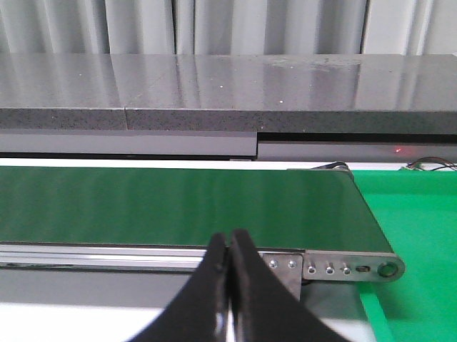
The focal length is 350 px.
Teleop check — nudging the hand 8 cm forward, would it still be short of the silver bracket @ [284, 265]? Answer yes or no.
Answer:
yes
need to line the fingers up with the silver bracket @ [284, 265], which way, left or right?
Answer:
right
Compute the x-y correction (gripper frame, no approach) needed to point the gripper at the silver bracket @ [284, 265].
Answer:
right 4.5 cm / down 11.6 cm
